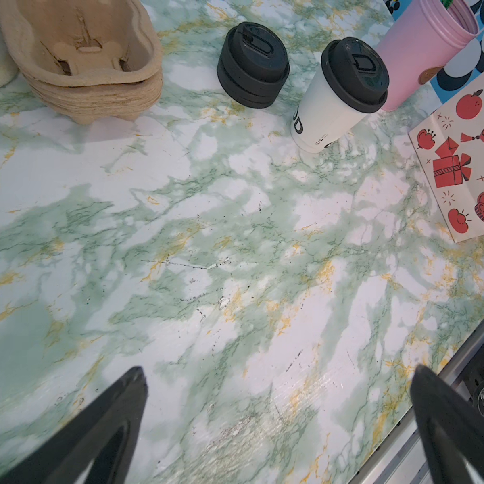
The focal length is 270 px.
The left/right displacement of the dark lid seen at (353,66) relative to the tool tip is eight centimetres right.
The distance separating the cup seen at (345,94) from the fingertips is twenty-seven centimetres.
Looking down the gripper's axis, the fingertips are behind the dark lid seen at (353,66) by twenty-five centimetres.
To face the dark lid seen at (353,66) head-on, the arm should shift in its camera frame up.
